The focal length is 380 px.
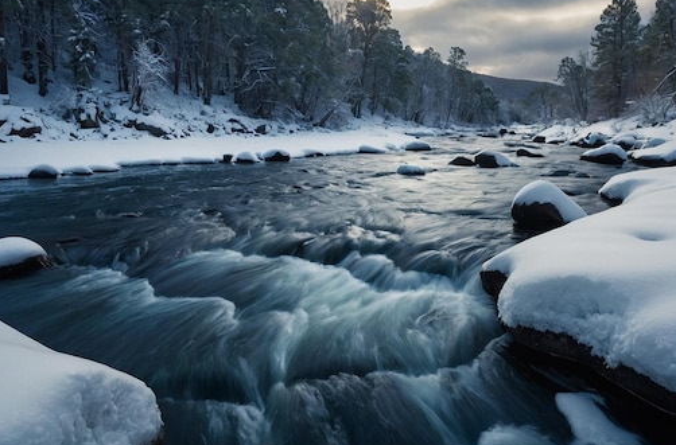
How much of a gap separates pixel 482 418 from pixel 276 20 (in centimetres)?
3337

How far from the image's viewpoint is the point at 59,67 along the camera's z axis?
2578 cm

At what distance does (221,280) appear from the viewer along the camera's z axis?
5473mm

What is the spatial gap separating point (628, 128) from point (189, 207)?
33.5 meters

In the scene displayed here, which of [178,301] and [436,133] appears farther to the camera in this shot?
[436,133]

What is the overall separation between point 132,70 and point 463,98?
6562cm

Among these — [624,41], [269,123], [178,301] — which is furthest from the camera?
[624,41]

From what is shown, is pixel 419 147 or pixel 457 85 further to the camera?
pixel 457 85

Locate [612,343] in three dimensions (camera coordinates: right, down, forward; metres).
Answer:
(1.86, 0.82, 2.67)

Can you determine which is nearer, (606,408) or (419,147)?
(606,408)

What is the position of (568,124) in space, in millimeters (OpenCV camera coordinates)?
(31016, -13278, 51892)

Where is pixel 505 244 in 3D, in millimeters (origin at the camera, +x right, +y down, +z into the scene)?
(2635, 331, 6102)

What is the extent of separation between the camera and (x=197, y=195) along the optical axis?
1085 centimetres

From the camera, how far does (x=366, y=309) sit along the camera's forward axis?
453 centimetres

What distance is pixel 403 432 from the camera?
9.21ft

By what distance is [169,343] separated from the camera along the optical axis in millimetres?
3896

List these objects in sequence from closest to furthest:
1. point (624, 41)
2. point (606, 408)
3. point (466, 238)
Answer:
point (606, 408) → point (466, 238) → point (624, 41)

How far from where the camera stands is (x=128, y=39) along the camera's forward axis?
24.0 metres

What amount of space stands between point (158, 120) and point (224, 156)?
661cm

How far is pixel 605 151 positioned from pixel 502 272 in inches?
555

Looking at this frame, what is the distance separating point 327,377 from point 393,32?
173 ft

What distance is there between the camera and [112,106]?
21.3 metres

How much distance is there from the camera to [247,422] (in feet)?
9.56
